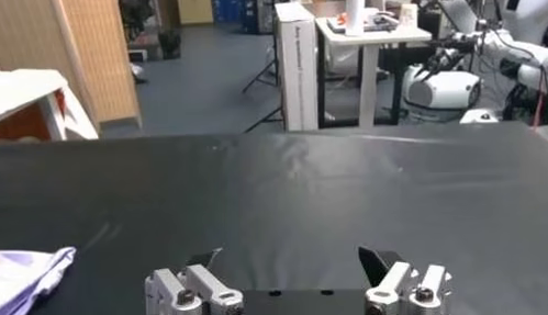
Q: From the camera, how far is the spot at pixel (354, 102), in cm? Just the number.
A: 294.9
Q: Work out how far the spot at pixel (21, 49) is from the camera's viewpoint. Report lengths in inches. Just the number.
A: 82.8
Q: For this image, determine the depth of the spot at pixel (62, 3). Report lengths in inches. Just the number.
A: 78.4
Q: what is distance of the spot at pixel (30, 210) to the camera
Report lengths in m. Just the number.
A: 0.465
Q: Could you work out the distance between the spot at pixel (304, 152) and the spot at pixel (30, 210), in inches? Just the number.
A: 15.0
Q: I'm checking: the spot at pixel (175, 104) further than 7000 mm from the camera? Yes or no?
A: no
